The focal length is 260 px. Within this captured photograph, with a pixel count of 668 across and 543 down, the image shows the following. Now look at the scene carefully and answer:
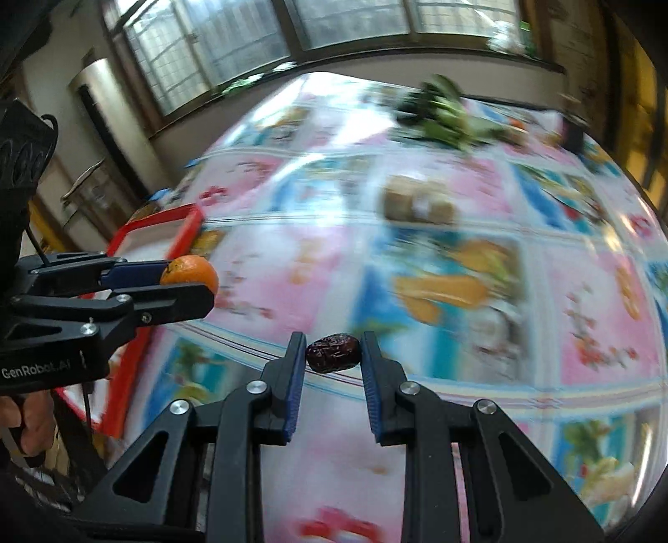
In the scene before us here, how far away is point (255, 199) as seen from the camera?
1.057ft

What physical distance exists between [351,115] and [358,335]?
0.405m

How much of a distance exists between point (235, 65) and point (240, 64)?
0.042 metres

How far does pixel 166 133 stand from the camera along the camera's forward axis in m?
1.422

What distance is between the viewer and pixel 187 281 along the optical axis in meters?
0.119

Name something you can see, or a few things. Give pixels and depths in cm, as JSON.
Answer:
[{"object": "date", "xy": [333, 353], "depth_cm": 11.3}, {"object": "mandarin", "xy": [190, 270], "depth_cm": 12.1}, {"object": "tray", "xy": [167, 234], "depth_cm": 33.0}, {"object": "tablecloth", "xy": [459, 251], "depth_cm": 18.7}]

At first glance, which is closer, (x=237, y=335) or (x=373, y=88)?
(x=237, y=335)

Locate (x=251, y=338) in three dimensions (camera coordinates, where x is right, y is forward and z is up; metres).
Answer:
(-0.061, 0.186, -0.049)

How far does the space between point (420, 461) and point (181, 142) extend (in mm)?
2080

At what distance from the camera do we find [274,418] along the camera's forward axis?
0.228 feet

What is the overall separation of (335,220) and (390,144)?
176mm

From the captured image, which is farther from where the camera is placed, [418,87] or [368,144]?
[418,87]

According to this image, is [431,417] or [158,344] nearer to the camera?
[431,417]

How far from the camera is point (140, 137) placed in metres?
1.325

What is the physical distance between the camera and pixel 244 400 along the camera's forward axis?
0.070 meters

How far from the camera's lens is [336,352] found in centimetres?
11.3

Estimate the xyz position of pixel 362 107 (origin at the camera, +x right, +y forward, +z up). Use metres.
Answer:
(0.059, 0.413, 0.319)

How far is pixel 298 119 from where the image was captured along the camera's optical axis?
0.401 m
